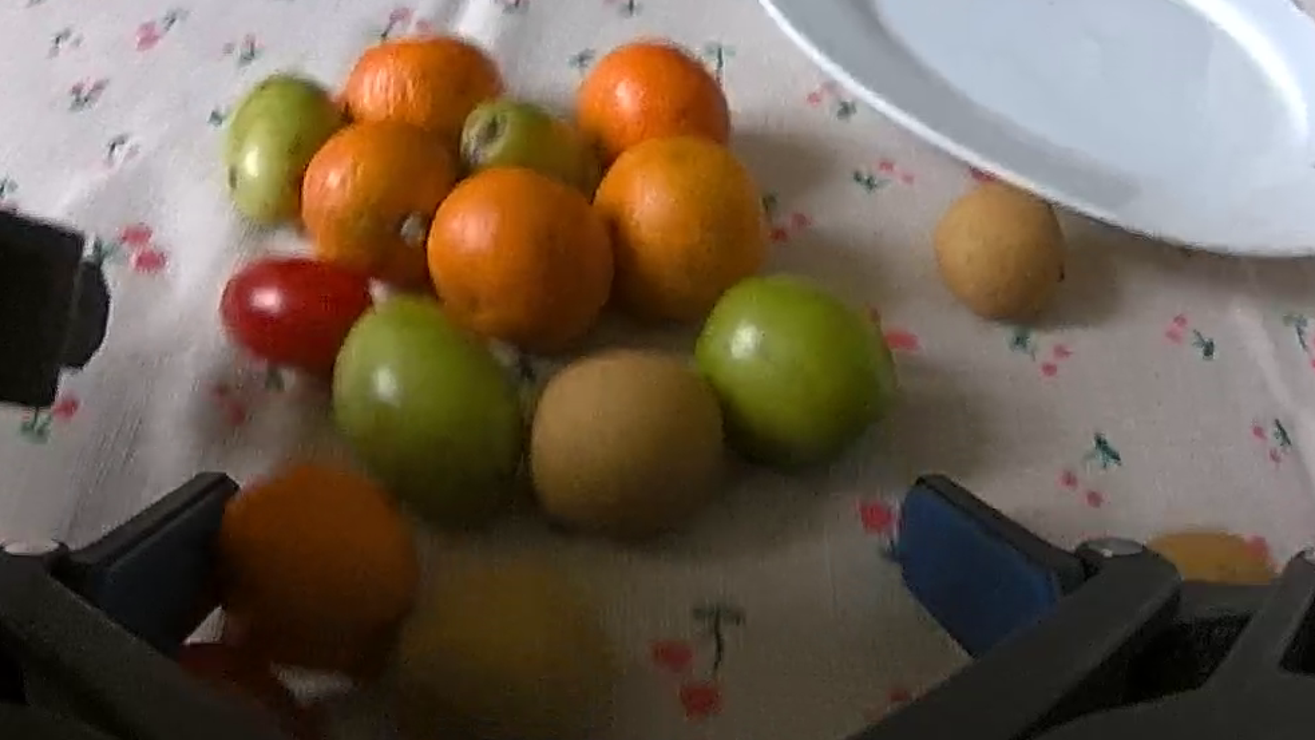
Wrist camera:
<question>For a viewer looking at a mirror reflection of this photo, which item sits on the left-hand side, the red tomato at [285, 309] or the yellowish fruit at [626, 454]?</question>
<answer>the yellowish fruit</answer>
<question>From the camera's viewpoint, should the yellowish fruit at [626, 454] be moved left or right to close the sideways gap to the red tomato at [285, 309]?</question>
<answer>left</answer>
<question>Does moving the white plate at [1057, 38] to the image centre require increasing its x-coordinate?</question>
<answer>no</answer>
